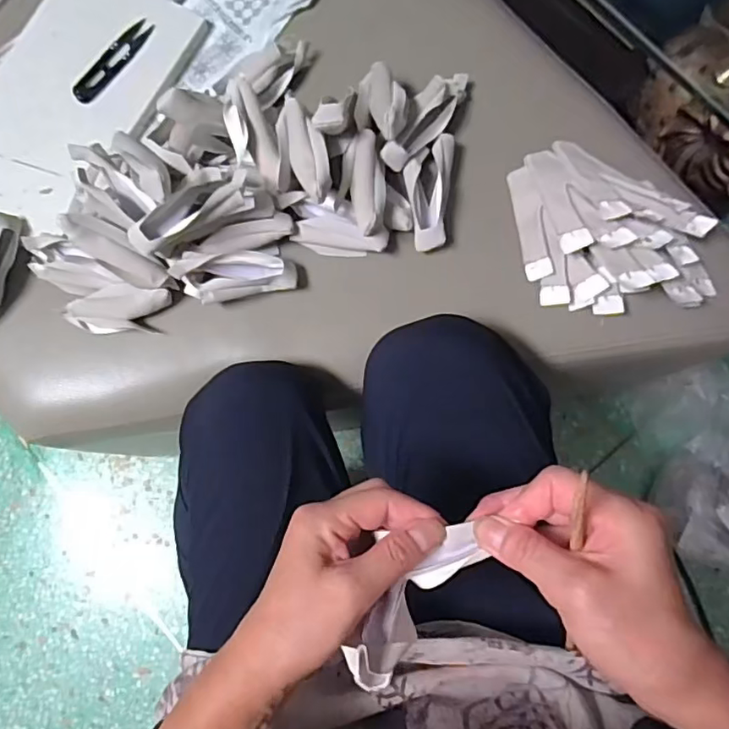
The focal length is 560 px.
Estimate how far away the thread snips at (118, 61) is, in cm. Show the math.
Edge pixels: (147, 24), (76, 100)
Physical span ≈ 10.3 cm
Apparent span = √((147 − 76)² + (100 − 24)²) = 104 px
Distance from the camera = focal length × physical span ÷ apparent span = 560 × 10.3 ÷ 104 = 55.5 cm
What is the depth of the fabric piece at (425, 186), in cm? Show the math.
Edge pixels: (439, 136), (428, 253)
Physical span ≈ 10.5 cm
Apparent span = √((439 − 428)² + (253 − 136)²) = 118 px
Distance from the camera = focal length × physical span ÷ apparent span = 560 × 10.5 ÷ 118 = 49.8 cm
